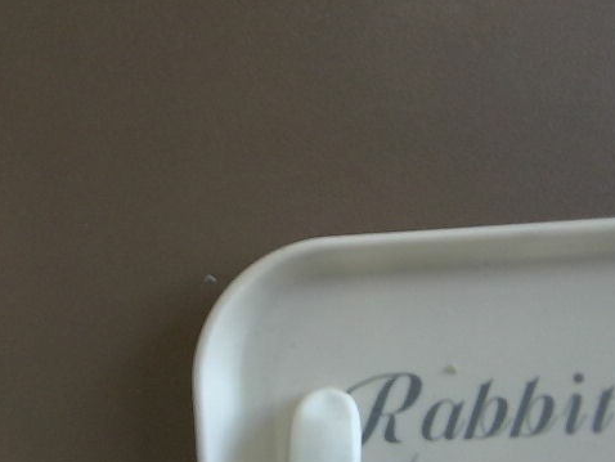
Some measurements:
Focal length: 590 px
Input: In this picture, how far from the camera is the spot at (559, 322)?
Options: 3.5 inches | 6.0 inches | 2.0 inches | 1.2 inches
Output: 6.0 inches
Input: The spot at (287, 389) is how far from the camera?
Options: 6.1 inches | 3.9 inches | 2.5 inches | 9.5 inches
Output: 6.1 inches
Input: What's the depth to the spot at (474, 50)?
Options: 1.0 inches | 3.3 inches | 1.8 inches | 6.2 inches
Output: 6.2 inches
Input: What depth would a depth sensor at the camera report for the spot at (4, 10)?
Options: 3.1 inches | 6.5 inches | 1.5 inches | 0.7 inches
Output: 6.5 inches
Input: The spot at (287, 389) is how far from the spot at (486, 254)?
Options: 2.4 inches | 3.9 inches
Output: 2.4 inches
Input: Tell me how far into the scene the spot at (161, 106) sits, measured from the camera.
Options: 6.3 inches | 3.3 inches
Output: 6.3 inches
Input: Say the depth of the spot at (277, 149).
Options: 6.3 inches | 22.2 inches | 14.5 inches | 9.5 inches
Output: 6.3 inches
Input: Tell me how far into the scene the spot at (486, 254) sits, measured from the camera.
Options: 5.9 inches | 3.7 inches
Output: 5.9 inches
